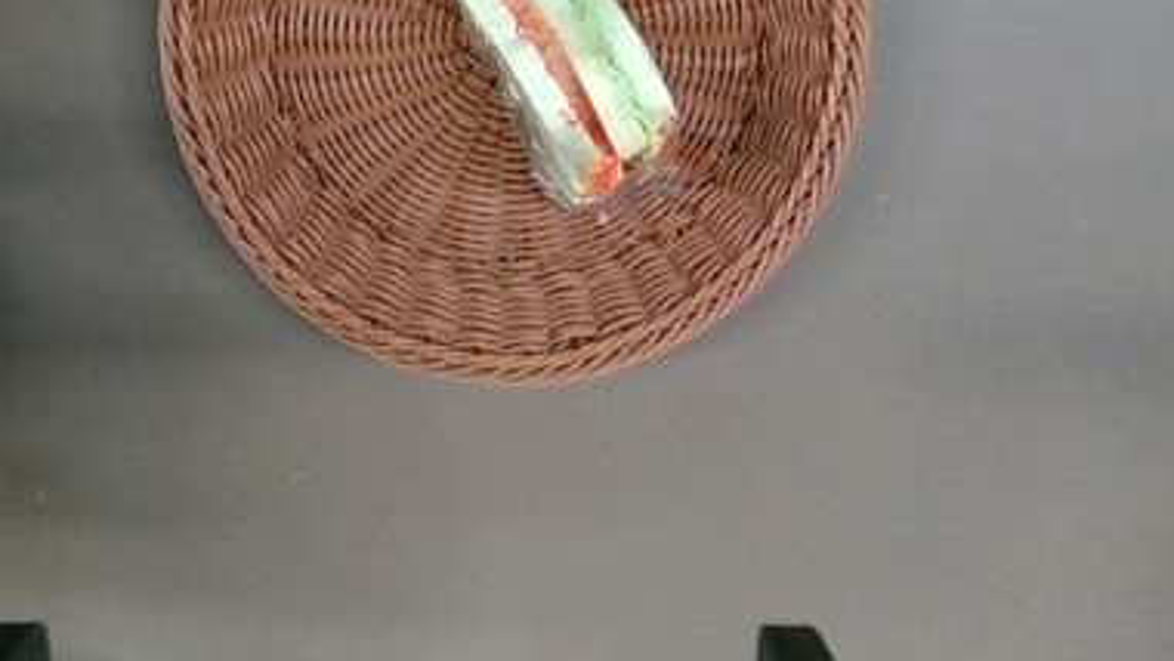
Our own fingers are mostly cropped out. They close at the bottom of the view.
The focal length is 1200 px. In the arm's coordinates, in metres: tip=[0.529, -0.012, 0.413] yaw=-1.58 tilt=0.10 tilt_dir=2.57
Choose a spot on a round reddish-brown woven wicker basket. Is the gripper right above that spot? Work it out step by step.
Round reddish-brown woven wicker basket: at (301, 168)
Spot straight below the gripper: (517, 157)
Gap right in the picture ≈ -0.099 m
Gap up in the picture ≈ -0.004 m
Picture right, in the arm's axes = (cos(yaw), sin(yaw)) = (cos(-1.58), sin(-1.58)) = (-0.009, -1.000)
Picture up, in the arm's axes = (-sin(yaw), cos(yaw)) = (1.000, -0.009)
Move = gap right × picture right + gap up × picture up = -0.099 × (-0.009, -1.000) + (-0.004) × (1.000, -0.009) = (-0.003, 0.099) m
Target = tip + move = (0.529, -0.012) + (-0.003, 0.099) = (0.526, 0.087) m
Length of the move = √((-0.003)² + 0.099²) = 0.099 m
Lined up (within 0.02 m)? 0.099 ≥ 0.02, so no
